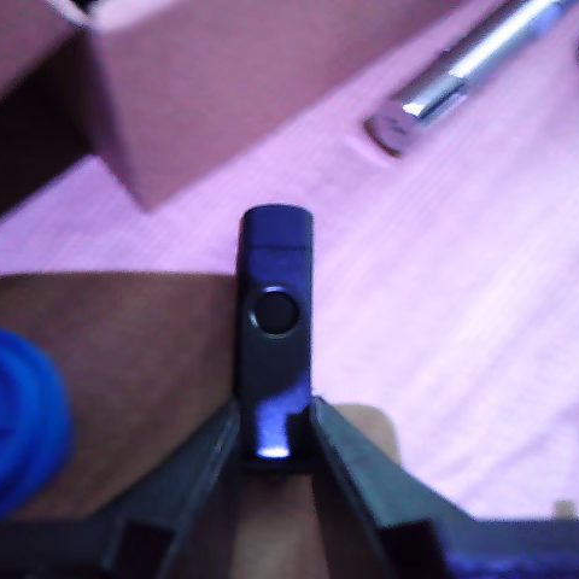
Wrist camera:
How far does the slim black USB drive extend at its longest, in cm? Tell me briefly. around 6.8cm
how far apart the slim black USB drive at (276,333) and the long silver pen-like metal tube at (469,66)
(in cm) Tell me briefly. About 9.9cm.
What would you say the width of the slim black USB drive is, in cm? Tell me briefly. Around 1.8cm across.
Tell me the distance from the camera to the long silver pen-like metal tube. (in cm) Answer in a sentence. It's 16.1cm away.
